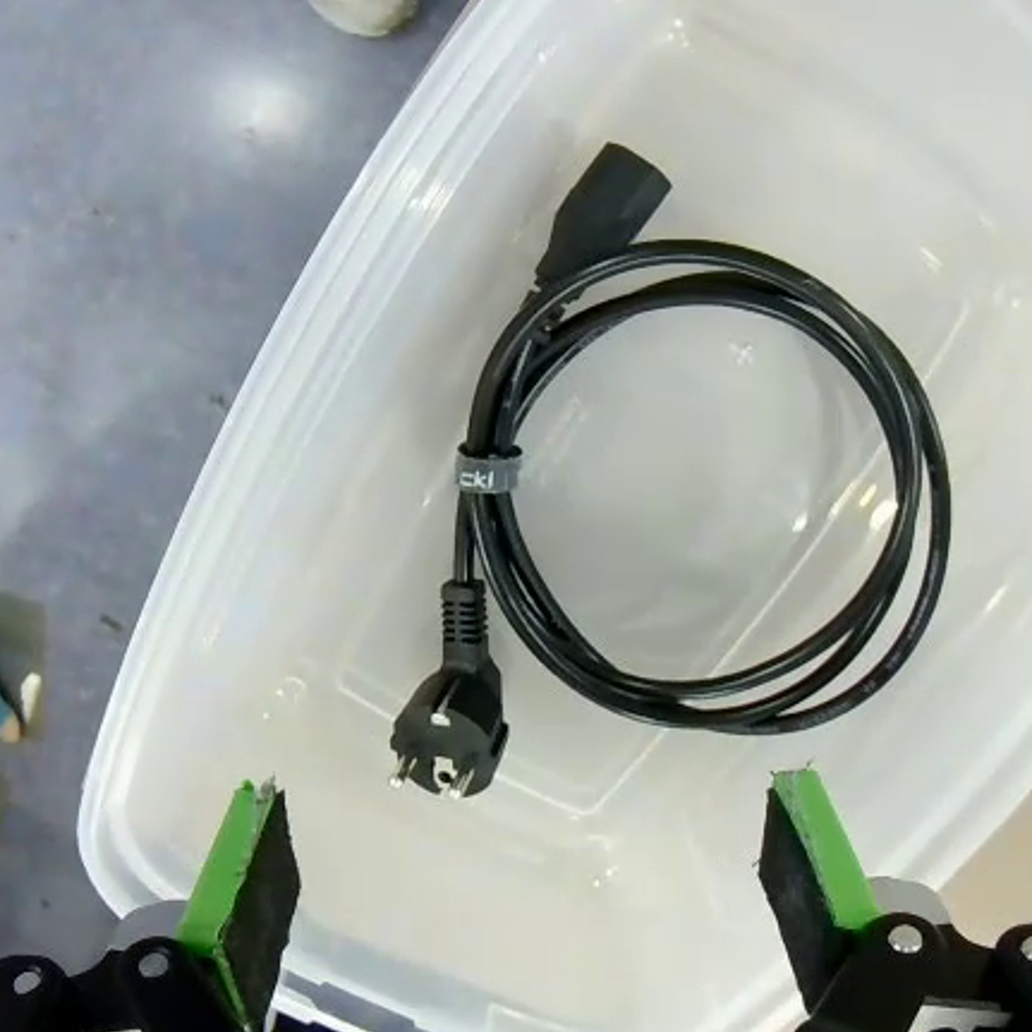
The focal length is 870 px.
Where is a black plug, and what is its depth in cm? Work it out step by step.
Pixel: (448, 729)
Endpoints: (431, 790), (488, 620)
Span in the image = √((488 - 431)² + (790 - 620)²) = 179 px
Actual span ≈ 5.8 cm
Depth = focal length × actual span / span in the image = 870 × 5.8 / 179 = 28.2 cm
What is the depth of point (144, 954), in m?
0.091
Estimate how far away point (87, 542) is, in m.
1.242
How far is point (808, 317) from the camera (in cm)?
23.6
